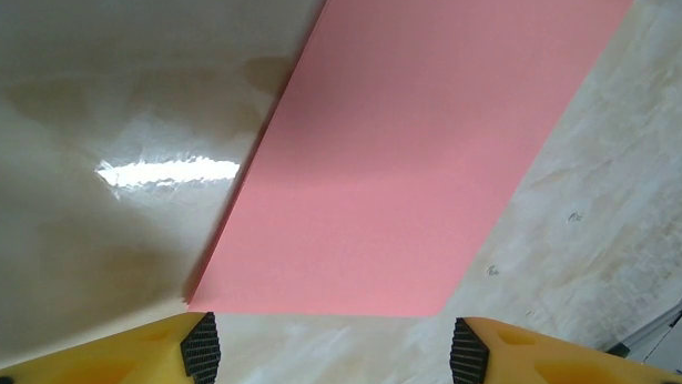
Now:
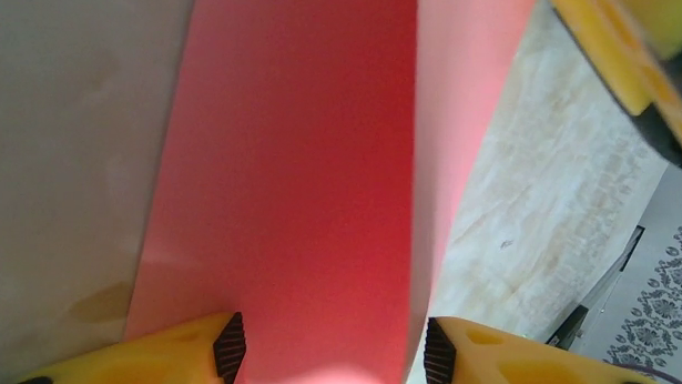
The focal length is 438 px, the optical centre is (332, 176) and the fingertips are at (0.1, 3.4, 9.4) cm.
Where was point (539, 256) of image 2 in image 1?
[599, 253]
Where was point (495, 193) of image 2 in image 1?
[580, 148]
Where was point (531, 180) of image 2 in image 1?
[614, 154]
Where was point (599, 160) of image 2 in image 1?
[680, 170]
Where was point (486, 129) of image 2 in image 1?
[589, 69]
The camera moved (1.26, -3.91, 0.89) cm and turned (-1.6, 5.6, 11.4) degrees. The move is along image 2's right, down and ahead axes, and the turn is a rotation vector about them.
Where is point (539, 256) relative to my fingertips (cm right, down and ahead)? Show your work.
In image 1: (599, 253)
Lens distortion: small
With the camera's turn undone = (599, 253) rotated by (1.6, -5.6, -11.4) degrees = (551, 190)
Parallax in y = 190 - 256 = -66 px
Pixels from centre = 190 - 176 = 14 px
Depth = (focal length × move down - pixels from centre × move ahead) / parallax = (438 × (-3.91) - 14 × 0.89) / (-66) = (-1712.58 - 12.46) / (-66) = -1725.04 / (-66) = 26.1 cm
Right of the camera ≈ 12.5 cm
Down from the camera ≈ 4.8 cm
Offset = (right, down, depth) - fingertips = (12.5, 4.8, 26.1) - (0.1, 3.4, 9.4) = (12.4, 1.4, 16.7) cm
Is that point where the fingertips would close? no
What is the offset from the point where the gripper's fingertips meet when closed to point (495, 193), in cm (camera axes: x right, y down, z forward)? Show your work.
In image 1: (580, 148)
Lens distortion: small
With the camera's turn undone = (580, 148) rotated by (1.6, -5.6, -11.4) degrees = (516, 95)
Parallax in y = 95 - 193 = -98 px
Pixels from centre = 95 - 176 = -81 px
Depth = (focal length × move down - pixels from centre × move ahead) / parallax = (438 × (-3.91) - (-81) × 0.89) / (-98) = (-1712.58 - (-72.09)) / (-98) = -1640.49 / (-98) = 16.7 cm
Right of the camera = (x - centre x) × depth / focal length = (495 - 332) × 16.7 / 438 = 6.2 cm
Down from the camera = (y - centre y) × depth / focal length = (193 - 176) × 16.7 / 438 = 0.6 cm
Offset = (right, down, depth) - fingertips = (6.2, 0.6, 16.7) - (0.1, 3.4, 9.4) = (6.1, -2.8, 7.3) cm
Is that point where the fingertips would close? no
